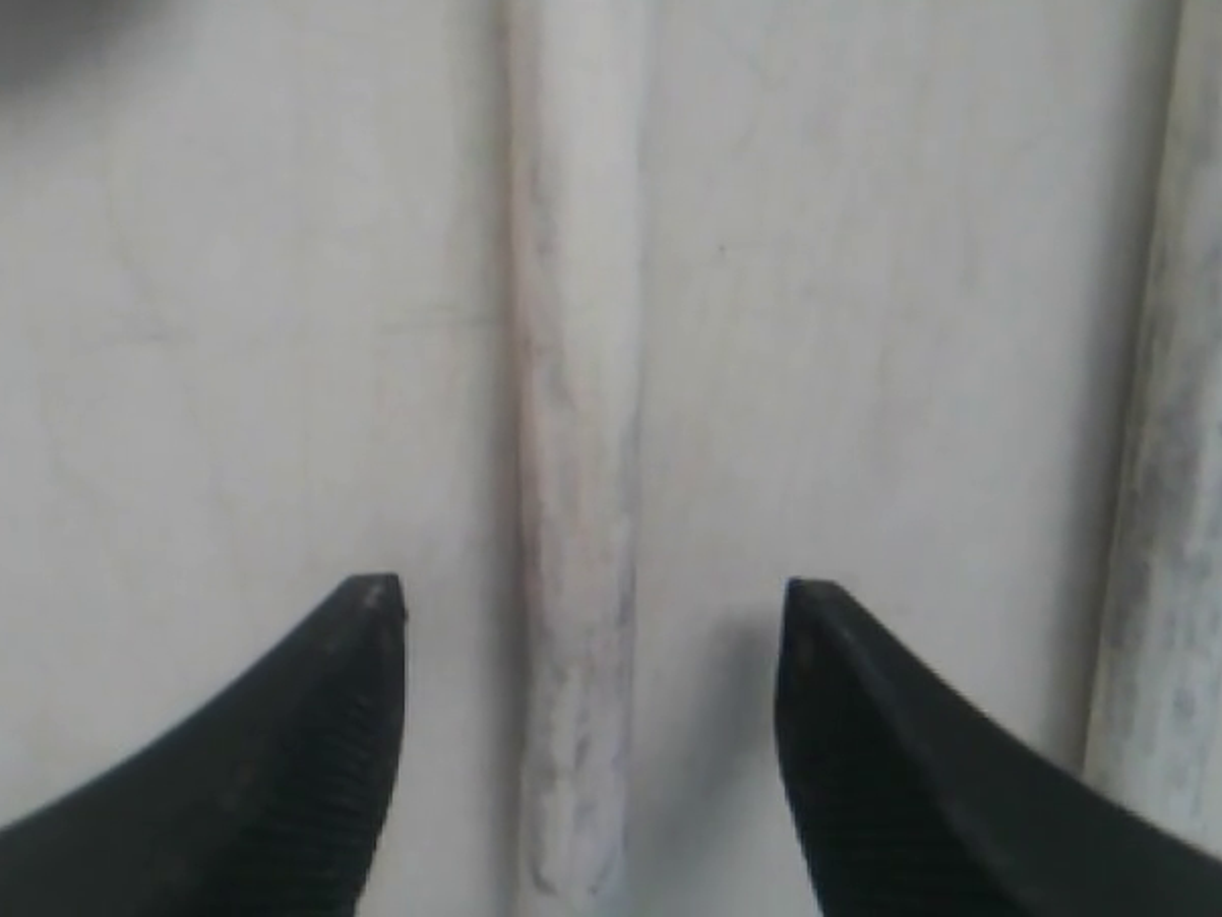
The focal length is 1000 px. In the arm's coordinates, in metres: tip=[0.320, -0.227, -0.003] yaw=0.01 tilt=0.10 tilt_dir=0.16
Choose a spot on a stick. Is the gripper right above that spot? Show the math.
Stick: pixel (578, 33)
Where the gripper would land: (603, 627)
Error right in the picture ≈ -0.002 m
Error up in the picture ≈ 0.069 m
Picture right, in the arm's axes = (cos(yaw), sin(yaw)) = (cos(0.01), sin(0.01)) = (1.000, 0.010)
Picture up, in the arm's axes = (-sin(yaw), cos(yaw)) = (-0.010, 1.000)
Move = error right × picture right + error up × picture up = -0.002 × (1.000, 0.010) + 0.069 × (-0.010, 1.000) = (-0.003, 0.069) m
Goal = tip + move = (0.320, -0.227) + (-0.003, 0.069) = (0.317, -0.158) m
Length of the move = √((-0.003)² + 0.069²) = 0.069 m
Lined up (within 0.02 m)? 0.069 ≥ 0.02, so no
